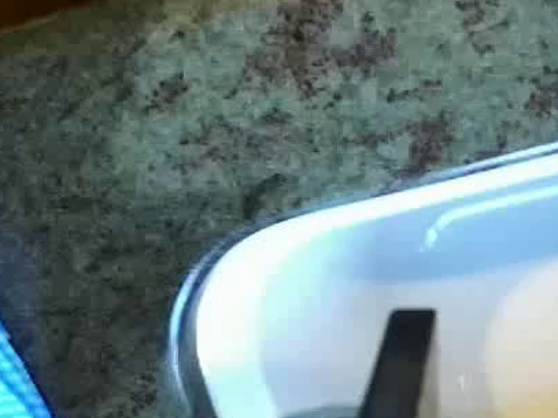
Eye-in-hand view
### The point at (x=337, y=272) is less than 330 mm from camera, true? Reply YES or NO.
NO

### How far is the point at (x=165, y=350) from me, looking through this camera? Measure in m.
0.642 m

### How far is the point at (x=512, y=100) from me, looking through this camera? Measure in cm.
53.3 cm

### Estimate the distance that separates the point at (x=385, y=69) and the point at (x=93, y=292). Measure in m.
0.228 m

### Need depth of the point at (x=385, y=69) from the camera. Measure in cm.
54.7 cm

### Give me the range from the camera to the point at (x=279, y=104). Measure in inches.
22.5 in

